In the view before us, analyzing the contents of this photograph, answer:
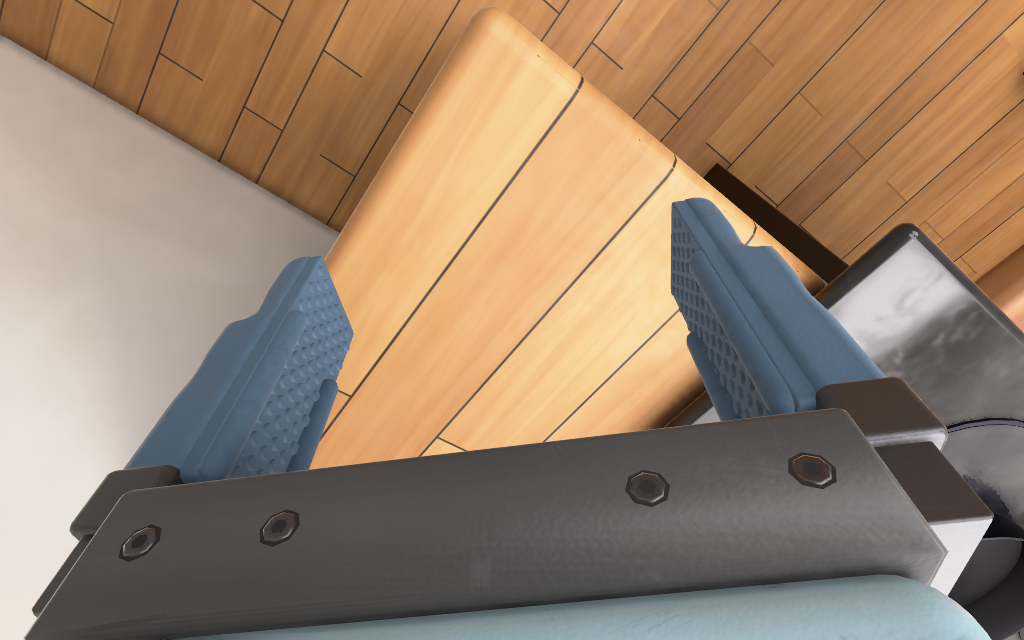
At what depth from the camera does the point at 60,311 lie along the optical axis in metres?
0.734

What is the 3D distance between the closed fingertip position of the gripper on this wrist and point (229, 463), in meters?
0.085

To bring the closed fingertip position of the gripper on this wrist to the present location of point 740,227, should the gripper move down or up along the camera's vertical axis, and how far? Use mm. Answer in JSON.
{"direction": "up", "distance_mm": 58}

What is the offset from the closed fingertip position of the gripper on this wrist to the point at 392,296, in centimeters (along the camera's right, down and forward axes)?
(-9.2, -0.5, 27.8)

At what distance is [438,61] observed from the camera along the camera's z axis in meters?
1.155

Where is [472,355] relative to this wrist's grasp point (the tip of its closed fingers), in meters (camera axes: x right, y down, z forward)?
(-0.031, 0.044, 0.313)

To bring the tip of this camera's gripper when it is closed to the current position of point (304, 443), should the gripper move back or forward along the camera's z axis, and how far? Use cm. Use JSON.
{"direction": "back", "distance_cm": 3.1}

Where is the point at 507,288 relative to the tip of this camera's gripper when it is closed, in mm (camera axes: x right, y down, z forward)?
(0, -12, 280)

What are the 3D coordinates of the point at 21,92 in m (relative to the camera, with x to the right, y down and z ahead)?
(-0.914, -0.424, 1.002)

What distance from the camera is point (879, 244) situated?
405 millimetres

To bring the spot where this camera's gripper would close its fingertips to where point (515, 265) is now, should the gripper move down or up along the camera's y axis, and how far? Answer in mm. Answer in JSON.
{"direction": "up", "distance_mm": 29}

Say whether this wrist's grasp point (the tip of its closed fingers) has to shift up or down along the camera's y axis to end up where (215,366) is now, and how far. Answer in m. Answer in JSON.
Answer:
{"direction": "down", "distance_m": 0.023}

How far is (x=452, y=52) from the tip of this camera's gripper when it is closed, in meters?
0.257

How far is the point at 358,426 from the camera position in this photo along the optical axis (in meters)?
0.504

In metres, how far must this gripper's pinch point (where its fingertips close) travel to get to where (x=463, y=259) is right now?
0.268

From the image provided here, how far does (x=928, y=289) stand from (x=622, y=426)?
271mm

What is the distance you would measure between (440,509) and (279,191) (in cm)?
138.3

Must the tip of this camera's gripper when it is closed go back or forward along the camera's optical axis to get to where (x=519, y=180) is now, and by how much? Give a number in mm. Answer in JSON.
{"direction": "forward", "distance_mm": 233}

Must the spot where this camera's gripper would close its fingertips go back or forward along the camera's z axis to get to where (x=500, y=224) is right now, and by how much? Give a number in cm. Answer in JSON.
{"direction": "forward", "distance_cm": 25.0}

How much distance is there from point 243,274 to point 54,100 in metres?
0.510
